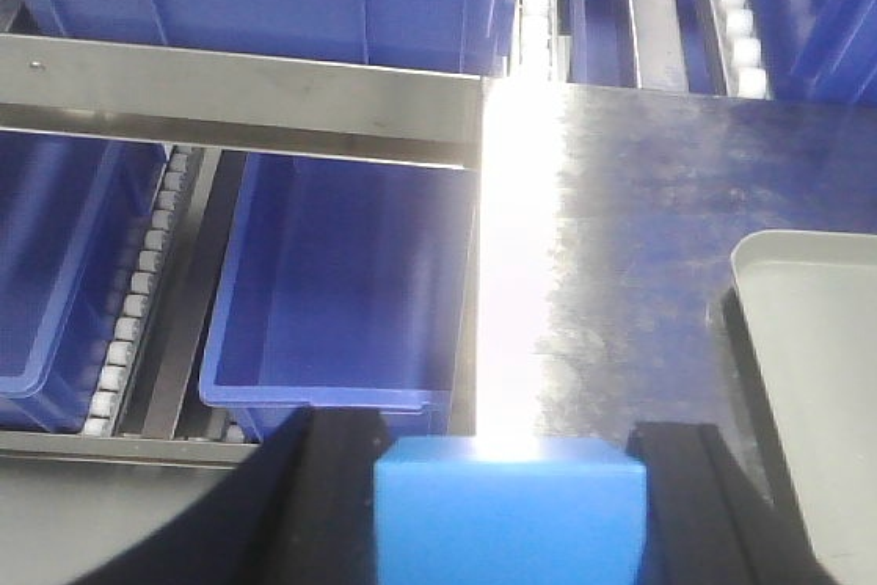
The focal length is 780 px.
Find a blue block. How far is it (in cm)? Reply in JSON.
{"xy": [510, 551], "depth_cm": 8.9}
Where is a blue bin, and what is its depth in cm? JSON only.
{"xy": [85, 242], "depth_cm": 91.9}
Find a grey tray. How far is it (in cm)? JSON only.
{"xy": [876, 331], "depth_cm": 40.7}
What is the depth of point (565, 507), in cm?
9.1
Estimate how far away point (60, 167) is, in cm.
122.3
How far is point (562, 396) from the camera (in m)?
0.37
